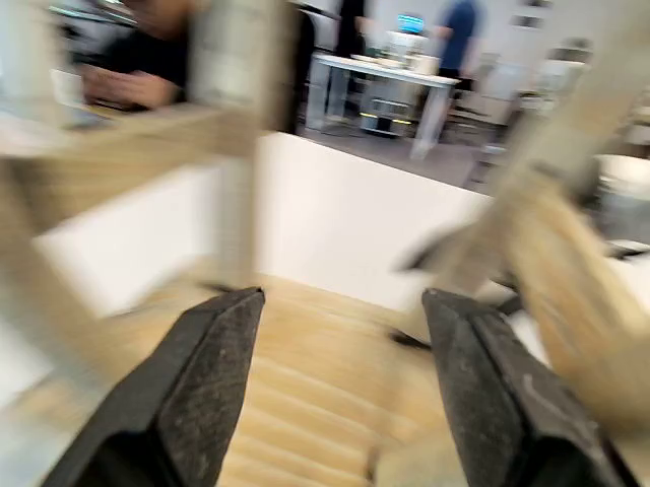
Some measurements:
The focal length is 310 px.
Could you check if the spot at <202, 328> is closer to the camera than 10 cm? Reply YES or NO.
YES
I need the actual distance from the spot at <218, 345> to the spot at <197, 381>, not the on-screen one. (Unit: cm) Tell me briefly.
Just about 1.0 cm.
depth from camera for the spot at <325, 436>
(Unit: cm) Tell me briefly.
About 17.8 cm from the camera.
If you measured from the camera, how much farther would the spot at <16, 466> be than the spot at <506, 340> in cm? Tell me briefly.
Around 7.6 cm deeper.
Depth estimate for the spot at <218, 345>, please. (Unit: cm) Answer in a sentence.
The camera is 6.8 cm from the spot at <218, 345>.
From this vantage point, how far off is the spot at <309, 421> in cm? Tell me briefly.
18.4 cm from the camera.
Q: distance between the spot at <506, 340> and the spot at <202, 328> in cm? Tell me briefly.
6.5 cm
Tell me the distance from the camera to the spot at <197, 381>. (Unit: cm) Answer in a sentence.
The depth is 6.0 cm.
